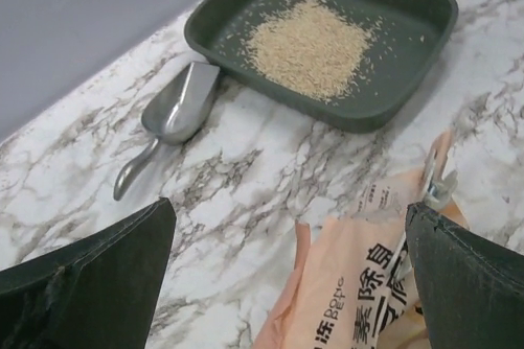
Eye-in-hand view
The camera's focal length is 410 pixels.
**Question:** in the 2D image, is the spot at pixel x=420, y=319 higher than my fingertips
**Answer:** no

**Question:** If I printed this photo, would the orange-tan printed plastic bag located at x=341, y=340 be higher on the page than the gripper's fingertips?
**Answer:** no

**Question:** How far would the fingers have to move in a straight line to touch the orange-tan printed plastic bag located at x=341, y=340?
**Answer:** 6.9 inches

